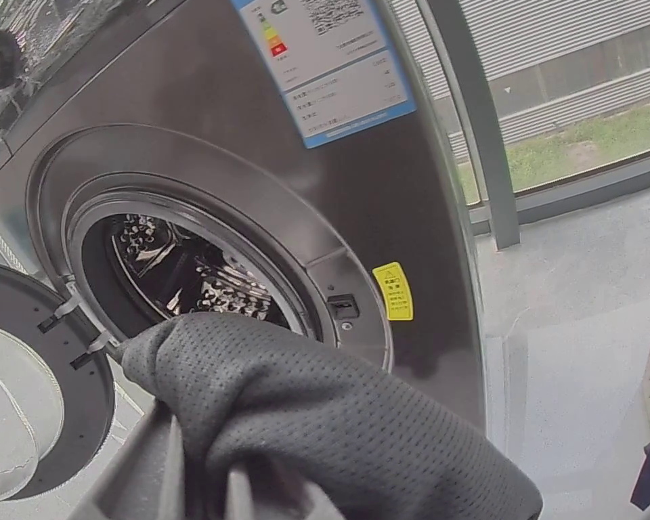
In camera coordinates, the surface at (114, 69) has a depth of 7.6 in.
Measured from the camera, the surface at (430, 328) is 11.3 in away.
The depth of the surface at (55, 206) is 12.6 in.
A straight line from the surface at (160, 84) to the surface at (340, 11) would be 5.0 in long.
